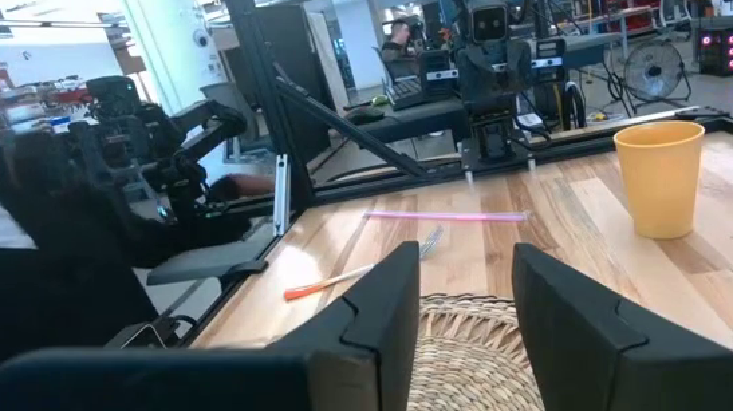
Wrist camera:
Question: How long is the cup near (658, 147), measured along its longest visible side?
(A) 0.12 metres
(B) 0.04 metres
(C) 0.08 metres
(D) 0.06 metres
Answer: A

Question: From where the camera stands, is the cup near (658, 147) or the thin pink stick near (422, 216) closer?
(A) the thin pink stick
(B) the cup
Answer: B

Question: Depth to the fork near (304, 291), please.
(A) 0.98 metres
(B) 1.92 metres
(C) 0.25 metres
(D) 0.50 metres
Answer: D

